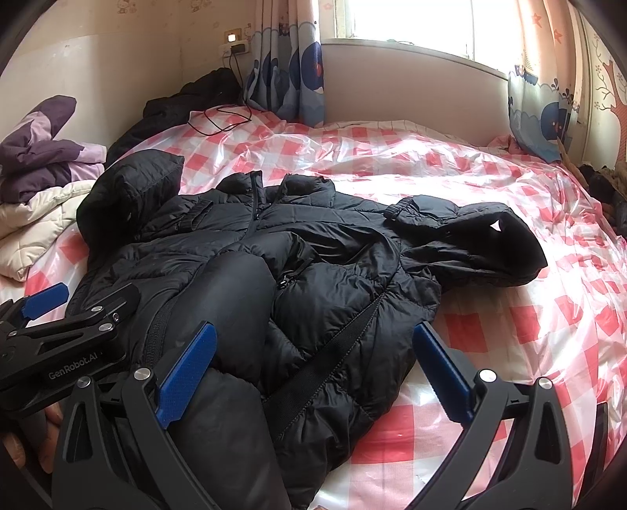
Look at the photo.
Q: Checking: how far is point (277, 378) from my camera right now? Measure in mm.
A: 176 mm
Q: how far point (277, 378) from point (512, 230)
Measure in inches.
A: 11 in
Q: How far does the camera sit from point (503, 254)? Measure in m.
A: 0.21 m
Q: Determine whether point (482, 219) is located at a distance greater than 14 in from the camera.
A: no
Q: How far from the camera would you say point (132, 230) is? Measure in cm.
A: 31 cm
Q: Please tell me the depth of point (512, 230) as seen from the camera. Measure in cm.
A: 21 cm
